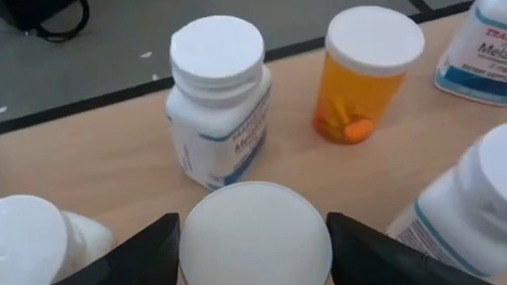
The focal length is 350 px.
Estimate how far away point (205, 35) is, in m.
0.148
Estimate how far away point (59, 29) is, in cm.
186.0
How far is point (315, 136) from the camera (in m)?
0.219
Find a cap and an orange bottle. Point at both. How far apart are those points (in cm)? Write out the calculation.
Cap: at (216, 45), depth ≈ 14.5 cm
Orange bottle: at (374, 39), depth ≈ 16.3 cm
Offset across the image ≈ 7.5 cm
Depth offset = 16.3 - 14.5 = 1.8 cm
Total distance = √(offset across the image² + depth offset²) = √(7.5² + 1.8²) = 7.7 cm
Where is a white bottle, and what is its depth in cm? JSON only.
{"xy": [220, 92], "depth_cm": 14.2}
